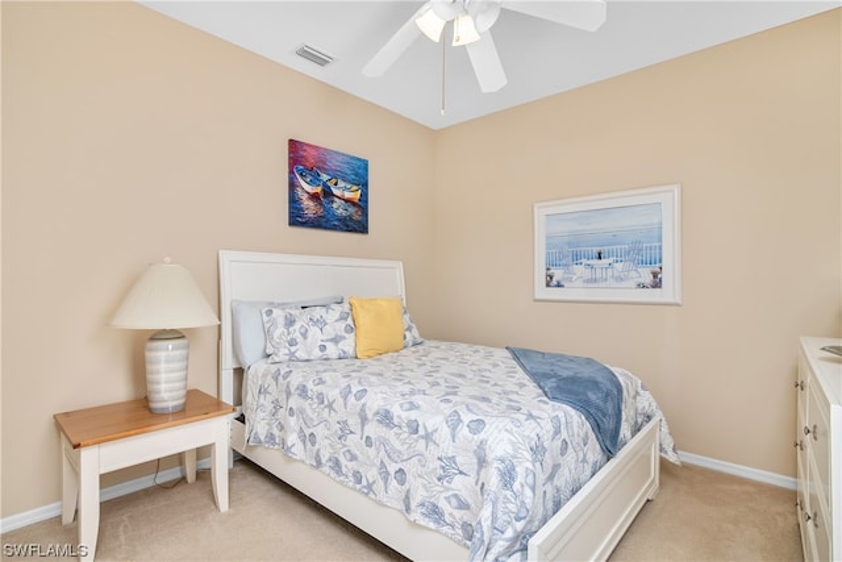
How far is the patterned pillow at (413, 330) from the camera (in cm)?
310.2
